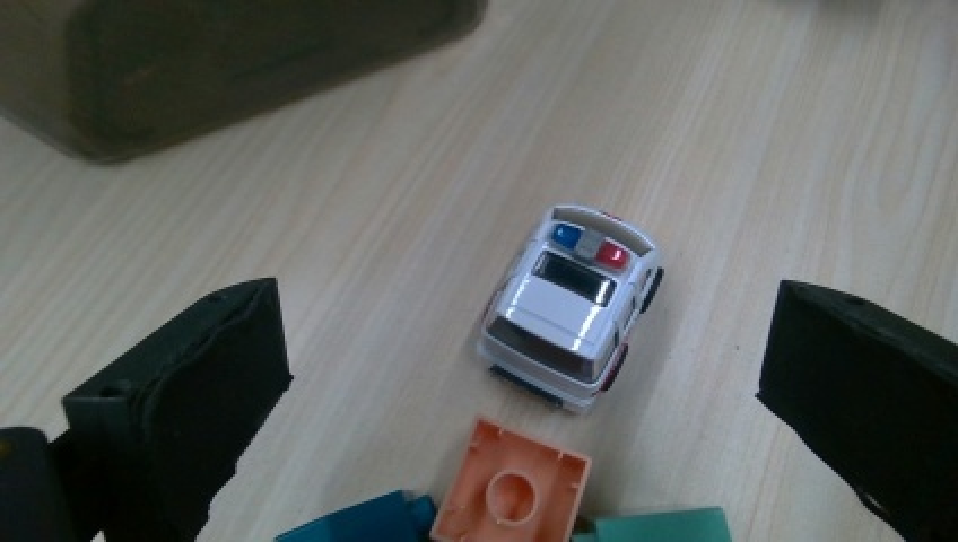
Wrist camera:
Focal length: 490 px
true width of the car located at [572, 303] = 3.8 cm
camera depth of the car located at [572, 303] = 13.2 cm
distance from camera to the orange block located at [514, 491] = 12.6 cm
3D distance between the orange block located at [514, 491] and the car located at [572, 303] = 5.1 cm
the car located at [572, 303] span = 5.5 cm
